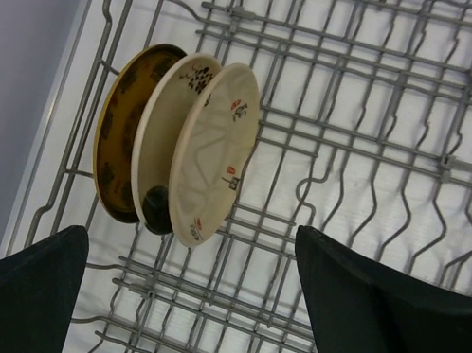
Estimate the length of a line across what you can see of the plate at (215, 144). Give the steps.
Actual size ≈ 13.9 cm
Opposite edges: (182, 242), (241, 64)
Size in the image = √((241 - 182)² + (242 - 64)²) = 188 px
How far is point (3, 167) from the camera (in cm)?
40.0
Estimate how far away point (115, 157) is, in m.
0.276
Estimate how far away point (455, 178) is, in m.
0.333
